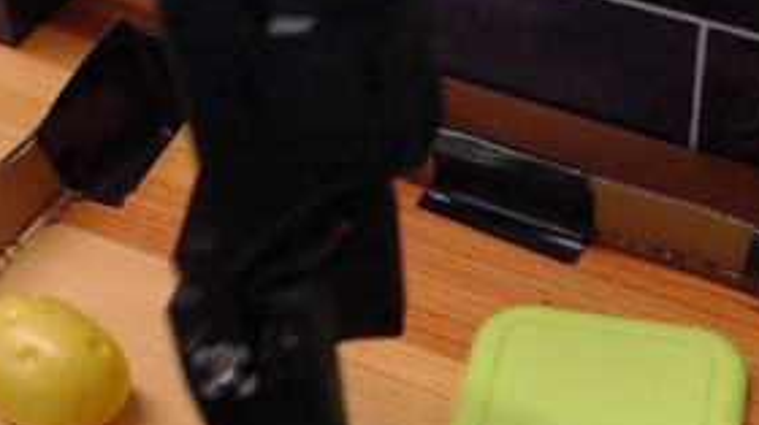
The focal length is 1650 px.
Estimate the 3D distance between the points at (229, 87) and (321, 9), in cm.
2.5
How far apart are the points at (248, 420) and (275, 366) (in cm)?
2.4
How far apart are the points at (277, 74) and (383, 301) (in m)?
0.088
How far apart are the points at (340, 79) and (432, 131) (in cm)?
2.5
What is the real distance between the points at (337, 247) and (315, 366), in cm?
6.9
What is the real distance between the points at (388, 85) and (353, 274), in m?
0.082
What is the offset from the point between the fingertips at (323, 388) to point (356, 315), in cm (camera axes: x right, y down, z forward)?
0.6, -1.6, 2.1
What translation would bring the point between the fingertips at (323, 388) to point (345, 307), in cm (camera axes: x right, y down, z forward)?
0.3, -1.8, 2.0
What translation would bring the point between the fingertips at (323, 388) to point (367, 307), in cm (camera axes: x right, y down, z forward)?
0.8, -1.8, 1.9
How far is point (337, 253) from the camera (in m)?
0.380
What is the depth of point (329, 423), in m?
0.326
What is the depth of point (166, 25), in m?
0.308
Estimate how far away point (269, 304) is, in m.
0.308
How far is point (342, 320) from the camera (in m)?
0.390
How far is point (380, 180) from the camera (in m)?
0.373
